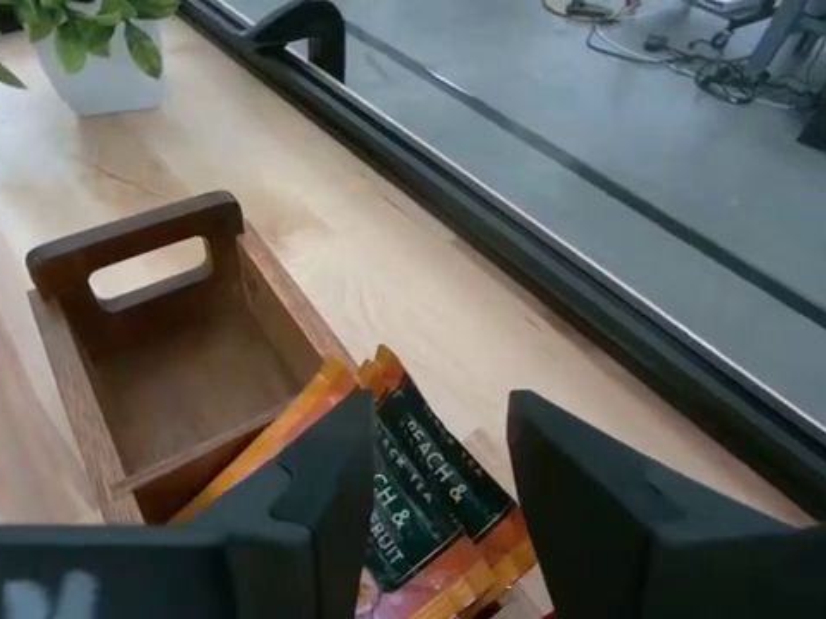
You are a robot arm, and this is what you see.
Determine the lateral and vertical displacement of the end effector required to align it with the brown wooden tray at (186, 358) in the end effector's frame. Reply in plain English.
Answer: Go 9.0 cm left and 3.8 cm down.
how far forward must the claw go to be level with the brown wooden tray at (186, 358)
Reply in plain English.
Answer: 10.3 cm ahead.
